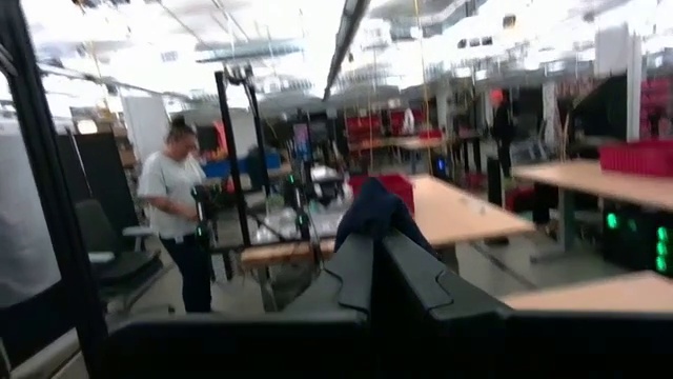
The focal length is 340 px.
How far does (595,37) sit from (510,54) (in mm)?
1036

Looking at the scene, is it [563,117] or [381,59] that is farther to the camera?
[381,59]

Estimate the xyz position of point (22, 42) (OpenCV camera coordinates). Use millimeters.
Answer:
(-445, -209, 485)

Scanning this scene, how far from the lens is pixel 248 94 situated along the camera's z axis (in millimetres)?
2559

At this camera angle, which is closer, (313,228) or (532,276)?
(313,228)

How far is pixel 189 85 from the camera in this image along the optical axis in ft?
16.68

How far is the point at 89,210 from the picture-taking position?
283.0 centimetres

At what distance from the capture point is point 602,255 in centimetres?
313.7

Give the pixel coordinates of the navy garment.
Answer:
[379,211]

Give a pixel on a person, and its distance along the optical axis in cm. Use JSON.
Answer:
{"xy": [179, 221], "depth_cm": 246.3}

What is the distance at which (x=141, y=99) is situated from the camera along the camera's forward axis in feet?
15.59

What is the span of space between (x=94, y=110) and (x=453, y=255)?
505.2 cm

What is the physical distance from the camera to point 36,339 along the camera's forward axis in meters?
2.59

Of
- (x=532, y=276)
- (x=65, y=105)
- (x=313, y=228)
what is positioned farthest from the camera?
(x=65, y=105)

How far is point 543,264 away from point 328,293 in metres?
3.74

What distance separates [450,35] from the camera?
17.674 ft

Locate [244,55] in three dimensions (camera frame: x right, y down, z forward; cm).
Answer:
(-133.5, -200.0, 509.5)

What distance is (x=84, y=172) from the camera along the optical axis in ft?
10.59

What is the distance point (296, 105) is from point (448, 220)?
395.6 cm
